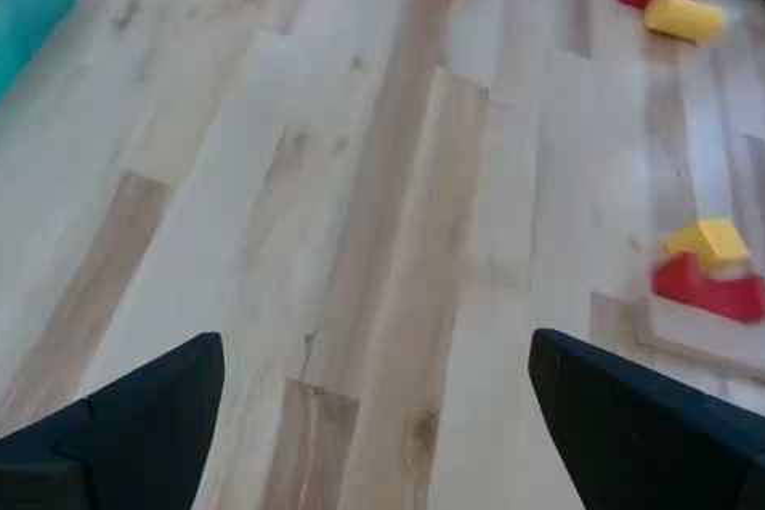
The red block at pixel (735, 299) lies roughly 0.339 m from the fingertips.
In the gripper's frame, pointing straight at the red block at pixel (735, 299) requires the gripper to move down.
